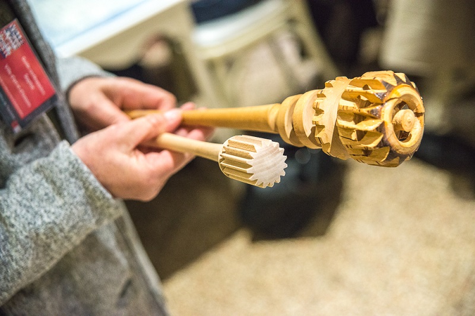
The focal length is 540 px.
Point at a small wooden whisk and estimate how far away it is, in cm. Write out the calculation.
Pixel: (234, 156)
Opposite edges: (146, 142), (285, 167)
Size in pixels = √((285 - 146)² + (167 - 142)²) = 141 px
Real size ≈ 12.5 cm
Distance from the camera = focal length · real size / size in pixels = 540 · 12.5 / 141 = 47.9 cm
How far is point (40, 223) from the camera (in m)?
0.553
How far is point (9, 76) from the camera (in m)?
0.576
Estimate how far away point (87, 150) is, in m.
0.582
